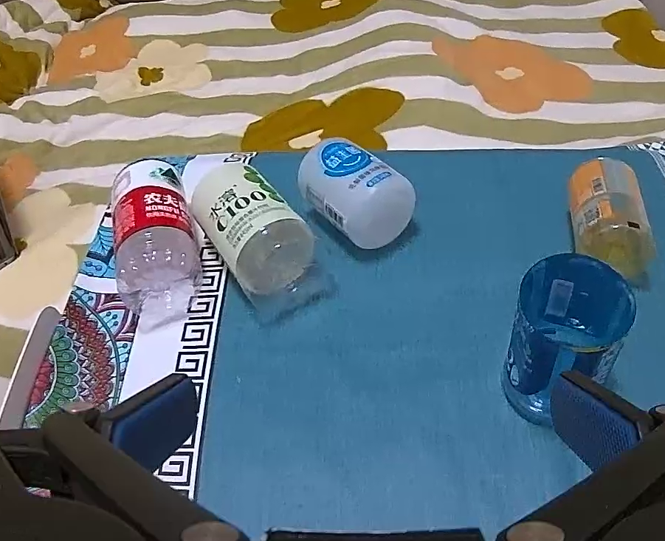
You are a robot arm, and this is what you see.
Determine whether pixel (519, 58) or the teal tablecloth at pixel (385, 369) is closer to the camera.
the teal tablecloth at pixel (385, 369)

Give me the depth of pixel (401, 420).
~32.3 centimetres

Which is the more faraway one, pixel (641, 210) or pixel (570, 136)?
pixel (570, 136)

